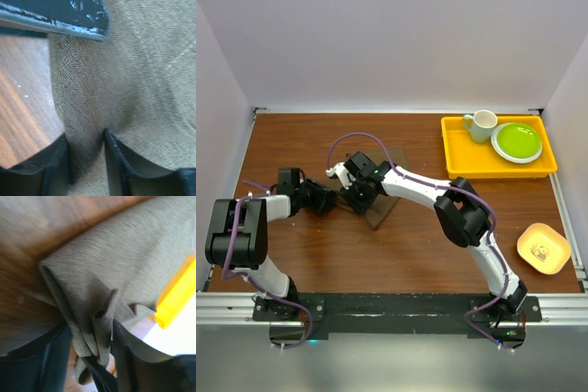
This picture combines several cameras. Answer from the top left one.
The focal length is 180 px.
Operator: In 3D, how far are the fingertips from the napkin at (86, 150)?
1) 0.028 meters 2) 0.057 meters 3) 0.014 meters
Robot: 3
